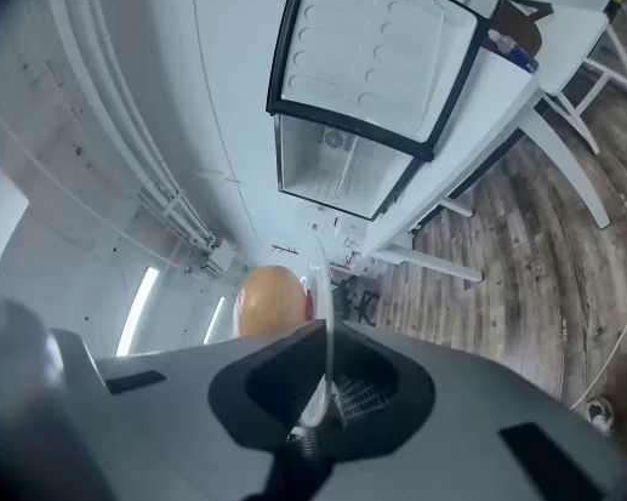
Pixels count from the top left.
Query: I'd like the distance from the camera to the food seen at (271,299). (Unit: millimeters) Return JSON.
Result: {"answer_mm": 142}
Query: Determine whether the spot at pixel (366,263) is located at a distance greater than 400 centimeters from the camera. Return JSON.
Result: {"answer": false}
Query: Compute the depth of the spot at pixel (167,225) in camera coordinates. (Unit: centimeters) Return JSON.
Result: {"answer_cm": 225.4}
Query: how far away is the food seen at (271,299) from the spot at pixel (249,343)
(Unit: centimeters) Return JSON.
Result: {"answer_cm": 6.2}
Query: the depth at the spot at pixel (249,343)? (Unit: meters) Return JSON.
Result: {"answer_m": 0.080}
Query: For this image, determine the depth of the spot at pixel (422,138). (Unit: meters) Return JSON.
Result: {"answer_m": 0.358}
